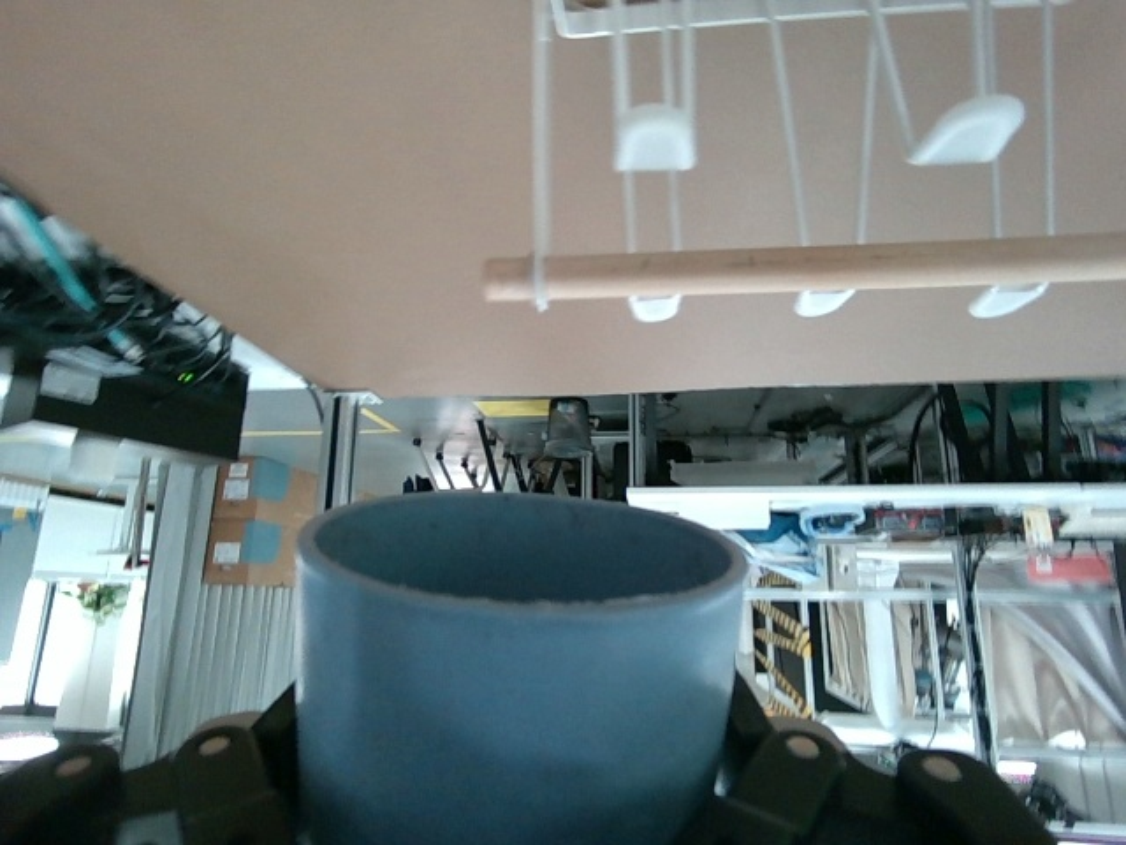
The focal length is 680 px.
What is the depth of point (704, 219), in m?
0.502
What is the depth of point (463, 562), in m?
0.144
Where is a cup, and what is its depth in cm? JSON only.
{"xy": [519, 678], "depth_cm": 8.2}
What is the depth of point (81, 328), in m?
0.618
